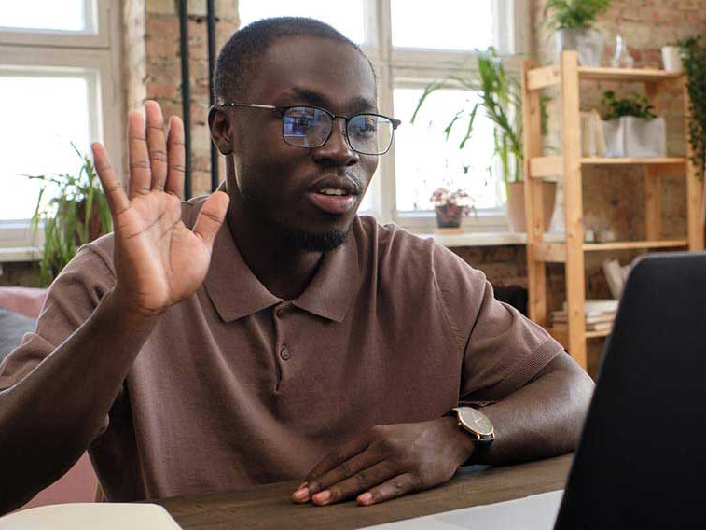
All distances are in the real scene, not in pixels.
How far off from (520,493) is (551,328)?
12.2ft

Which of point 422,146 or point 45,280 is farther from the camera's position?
point 422,146

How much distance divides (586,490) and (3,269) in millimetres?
3803

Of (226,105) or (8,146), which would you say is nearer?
(226,105)

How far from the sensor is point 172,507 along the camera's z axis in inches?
39.3

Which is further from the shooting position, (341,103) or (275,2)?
(275,2)

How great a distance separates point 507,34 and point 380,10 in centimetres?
70

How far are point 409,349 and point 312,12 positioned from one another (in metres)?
3.57

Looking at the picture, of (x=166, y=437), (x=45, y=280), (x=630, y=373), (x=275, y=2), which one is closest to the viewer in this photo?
(x=630, y=373)

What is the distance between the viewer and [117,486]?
4.39 ft

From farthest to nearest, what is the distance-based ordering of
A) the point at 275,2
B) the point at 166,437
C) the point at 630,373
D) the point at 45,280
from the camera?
the point at 275,2 → the point at 45,280 → the point at 166,437 → the point at 630,373

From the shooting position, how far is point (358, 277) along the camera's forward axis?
141 cm

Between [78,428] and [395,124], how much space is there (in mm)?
667

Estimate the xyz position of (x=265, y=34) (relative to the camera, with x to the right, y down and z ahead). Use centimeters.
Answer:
(-12, -31, 140)

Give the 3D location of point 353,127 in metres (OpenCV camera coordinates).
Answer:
(0.00, -0.18, 1.35)

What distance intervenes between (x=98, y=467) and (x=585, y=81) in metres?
3.98

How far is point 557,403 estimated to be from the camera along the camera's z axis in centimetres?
125

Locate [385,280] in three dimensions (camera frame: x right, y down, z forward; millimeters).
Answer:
(45, 21, 1413)

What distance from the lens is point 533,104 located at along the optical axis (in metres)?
4.63

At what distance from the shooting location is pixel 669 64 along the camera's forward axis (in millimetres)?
4731

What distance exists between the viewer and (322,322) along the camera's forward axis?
1.34 metres

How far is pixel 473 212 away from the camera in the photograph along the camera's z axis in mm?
4907

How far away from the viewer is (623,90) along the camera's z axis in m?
4.98
